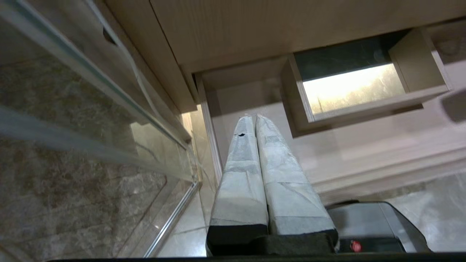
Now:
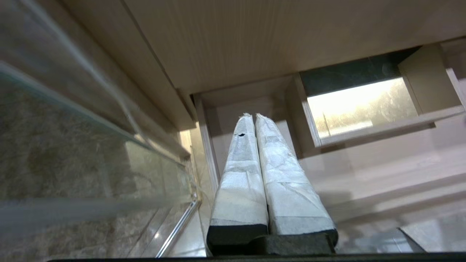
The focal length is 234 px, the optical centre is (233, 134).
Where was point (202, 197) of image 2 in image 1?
[203, 179]
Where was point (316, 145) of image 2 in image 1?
[310, 122]
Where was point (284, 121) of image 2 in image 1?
[281, 103]
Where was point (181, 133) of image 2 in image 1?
[183, 115]
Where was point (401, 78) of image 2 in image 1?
[391, 63]
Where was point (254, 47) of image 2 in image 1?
[251, 23]
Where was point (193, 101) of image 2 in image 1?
[195, 81]
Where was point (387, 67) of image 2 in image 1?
[379, 54]
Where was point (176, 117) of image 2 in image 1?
[178, 97]
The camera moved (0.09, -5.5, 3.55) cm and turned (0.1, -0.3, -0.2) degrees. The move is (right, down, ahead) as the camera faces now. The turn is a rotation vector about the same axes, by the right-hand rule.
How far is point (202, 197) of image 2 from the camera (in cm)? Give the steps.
In image 1: (203, 179)
Lens distortion: small
Without the rotation = (203, 179) rotated by (-0.1, 0.3, 0.2) degrees = (204, 179)
Parallax in y = 179 - 197 = -18 px
Pixels from centre = 179 - 134 = 45 px
Depth = (focal length * move down - pixels from centre * move ahead) / parallax = (234 * (-5.5) - 45 * 3.55) / (-18) = (-1287 - 159.75) / (-18) = -1446.75 / (-18) = 80.4 cm
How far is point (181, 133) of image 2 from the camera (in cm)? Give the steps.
In image 1: (183, 115)
Lens distortion: small
Without the rotation = (183, 115) rotated by (-0.1, 0.3, 0.2) degrees = (184, 115)
Parallax in y = 115 - 133 = -18 px
Pixels from centre = 115 - 134 = -19 px
Depth = (focal length * move down - pixels from centre * move ahead) / parallax = (234 * (-5.5) - (-19) * 3.55) / (-18) = (-1287 - (-67.45)) / (-18) = -1219.55 / (-18) = 67.8 cm
